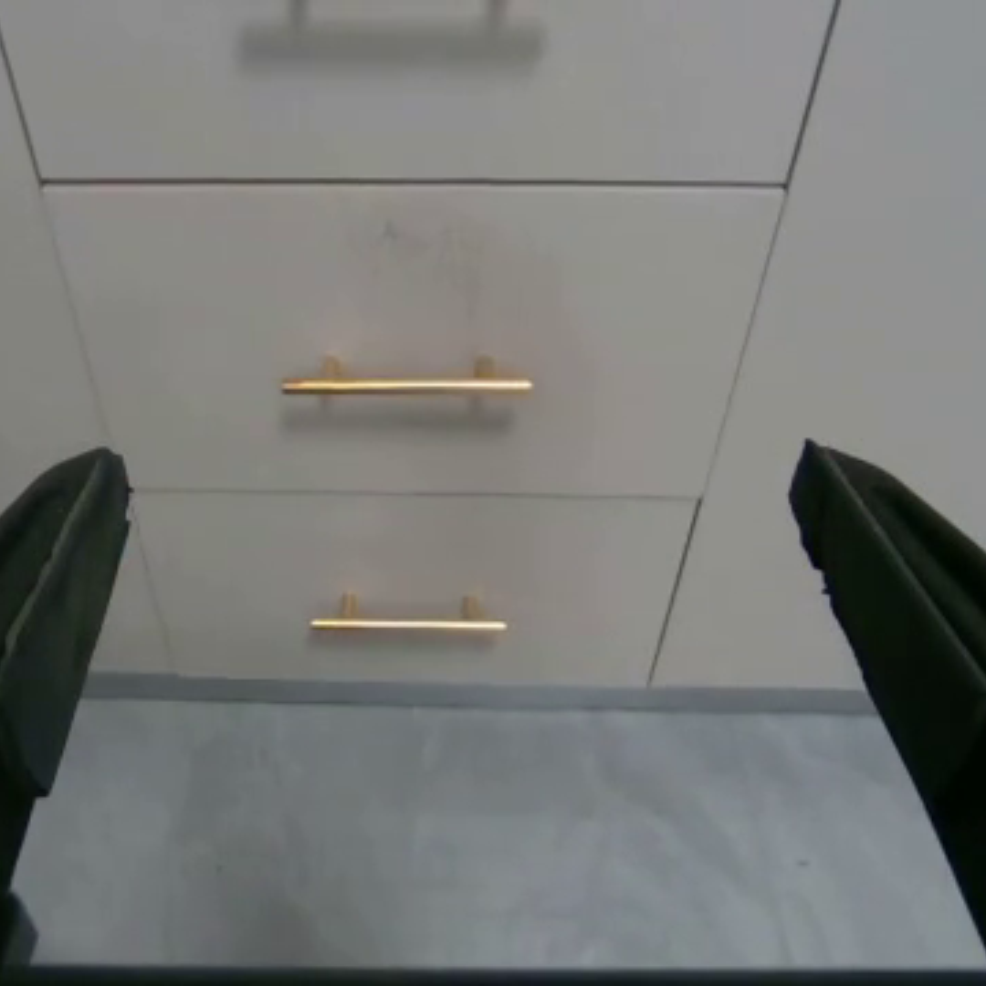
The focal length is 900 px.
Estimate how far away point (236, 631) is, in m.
0.817
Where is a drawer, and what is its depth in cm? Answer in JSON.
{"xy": [617, 91], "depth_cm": 46.5}
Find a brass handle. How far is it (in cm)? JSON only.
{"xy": [472, 625], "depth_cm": 76.2}
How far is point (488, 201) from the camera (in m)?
0.511
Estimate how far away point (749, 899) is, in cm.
70.7
